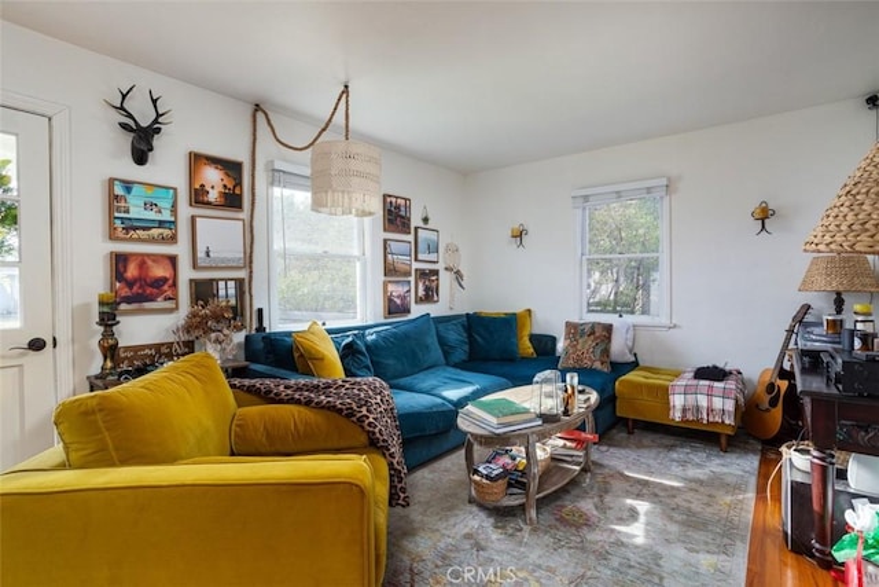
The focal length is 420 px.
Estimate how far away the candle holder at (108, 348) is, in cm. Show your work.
Edges: (107, 320), (108, 376)
True size ~ 30.1 cm
Size in pixels = sqrt((108 - 107)**2 + (376 - 320)**2) = 56 px
Depth = focal length * true size / size in pixels = 420 * 30.1 / 56 = 225.8 cm
